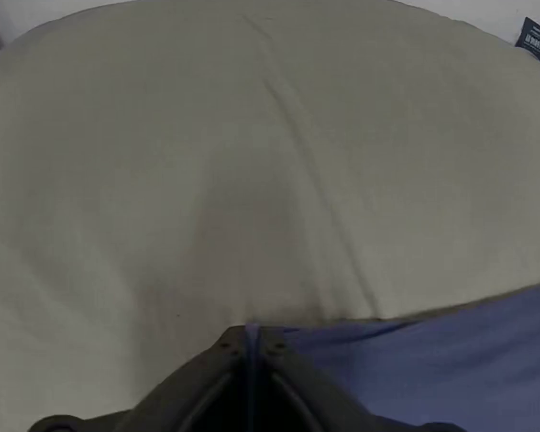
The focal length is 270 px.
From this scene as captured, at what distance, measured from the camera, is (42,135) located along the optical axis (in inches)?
7.47

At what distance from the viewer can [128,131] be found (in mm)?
190

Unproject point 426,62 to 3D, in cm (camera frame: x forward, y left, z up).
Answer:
(27.8, -20.5, 19.6)

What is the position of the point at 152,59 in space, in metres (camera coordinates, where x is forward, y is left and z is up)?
(0.257, 0.132, 0.181)

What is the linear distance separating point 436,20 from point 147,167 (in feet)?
2.351

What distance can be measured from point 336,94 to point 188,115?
12.7 cm

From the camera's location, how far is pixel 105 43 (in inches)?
12.14

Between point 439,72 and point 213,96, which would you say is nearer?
point 213,96

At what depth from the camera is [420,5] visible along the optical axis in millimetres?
541

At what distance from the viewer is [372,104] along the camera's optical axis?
0.707ft

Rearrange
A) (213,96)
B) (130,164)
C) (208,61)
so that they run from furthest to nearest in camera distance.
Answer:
(208,61) → (213,96) → (130,164)

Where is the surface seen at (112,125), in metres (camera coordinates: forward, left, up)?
(0.193, 0.130, 0.076)

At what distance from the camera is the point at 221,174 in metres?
0.178

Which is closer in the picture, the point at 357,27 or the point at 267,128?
the point at 267,128

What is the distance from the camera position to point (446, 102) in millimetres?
231

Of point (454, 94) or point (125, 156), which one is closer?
point (125, 156)

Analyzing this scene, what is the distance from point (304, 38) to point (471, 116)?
0.213 meters

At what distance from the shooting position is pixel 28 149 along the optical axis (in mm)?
181

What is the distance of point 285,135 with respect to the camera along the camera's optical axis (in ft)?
0.634

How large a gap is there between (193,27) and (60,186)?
293 millimetres

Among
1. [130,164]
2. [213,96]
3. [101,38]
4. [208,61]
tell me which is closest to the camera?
[130,164]

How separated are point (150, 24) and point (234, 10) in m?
0.141

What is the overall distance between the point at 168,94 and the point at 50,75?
24.0 cm
